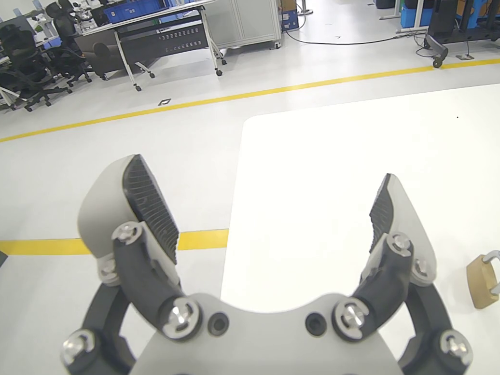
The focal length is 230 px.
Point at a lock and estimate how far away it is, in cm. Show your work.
Location: (488, 281)
Edge pixels: (481, 255), (497, 299)
Apparent span = sqrt((497 - 481)^2 + (299 - 255)^2) = 47 px
Real span: about 4.3 cm
Distance from the camera = focal length * real span / apparent span = 230 * 4.3 / 47 = 21.0 cm
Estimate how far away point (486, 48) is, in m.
2.041
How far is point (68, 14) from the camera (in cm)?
307.7
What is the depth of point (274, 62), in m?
2.640
